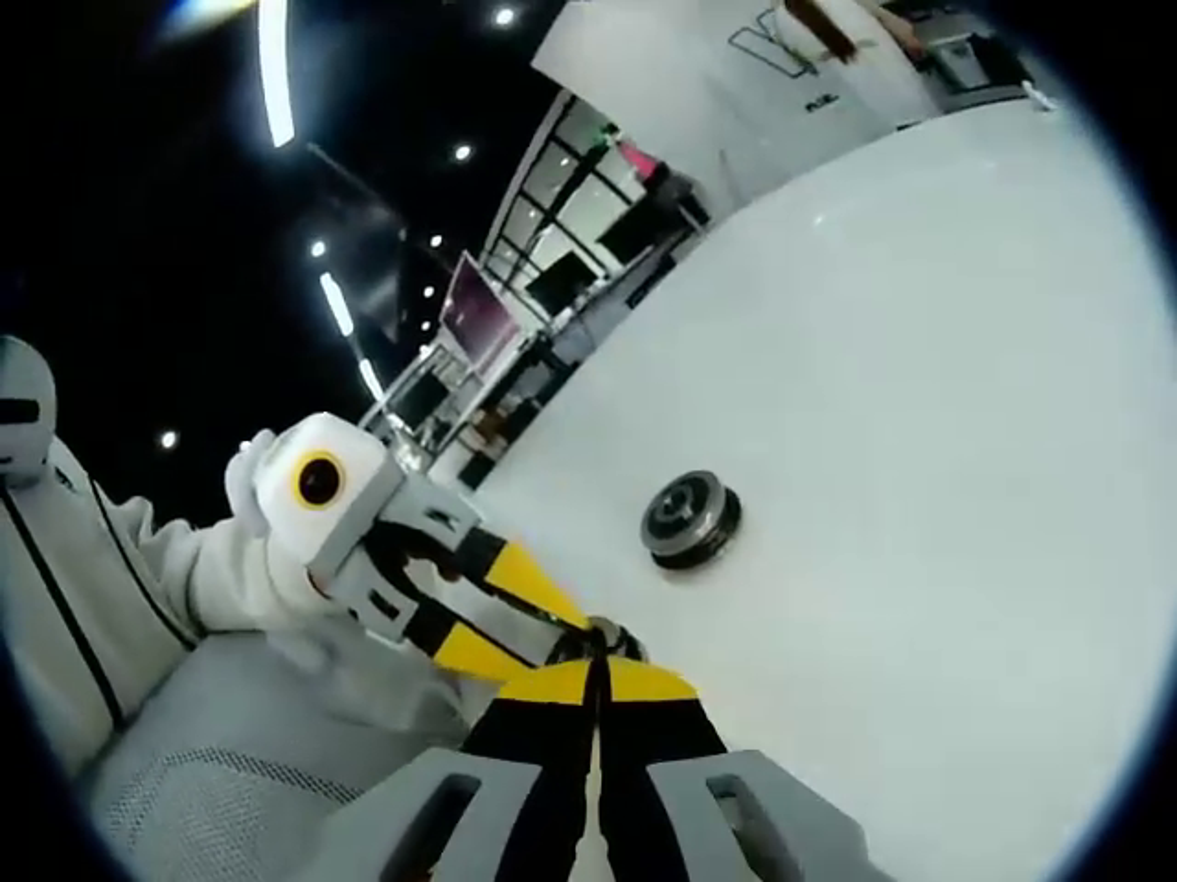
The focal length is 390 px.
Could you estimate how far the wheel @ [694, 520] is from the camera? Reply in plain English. The distance from the camera to the wheel @ [694, 520] is 0.147 m.
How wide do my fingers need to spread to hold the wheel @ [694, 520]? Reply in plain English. From the image, the width of the wheel @ [694, 520] is estimated at 0.040 m.
